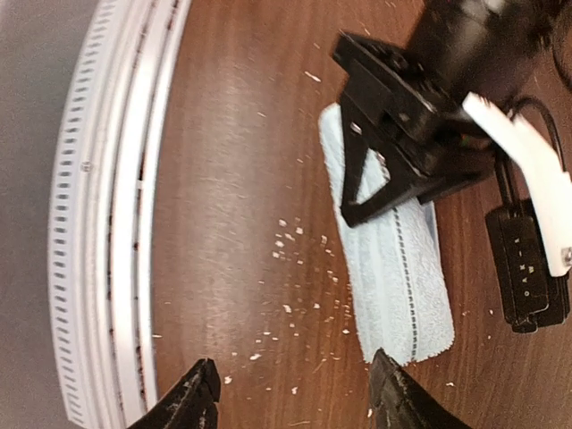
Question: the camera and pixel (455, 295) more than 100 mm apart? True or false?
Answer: True.

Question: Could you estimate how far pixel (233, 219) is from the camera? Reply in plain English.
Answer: Around 221 mm.

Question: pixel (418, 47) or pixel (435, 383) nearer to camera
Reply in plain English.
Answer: Pixel (418, 47), by the look of it.

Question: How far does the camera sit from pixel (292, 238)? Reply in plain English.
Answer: Approximately 216 mm.

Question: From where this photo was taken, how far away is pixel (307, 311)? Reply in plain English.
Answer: Close to 211 mm.

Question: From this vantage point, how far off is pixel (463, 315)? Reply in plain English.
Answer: The depth is 198 mm.

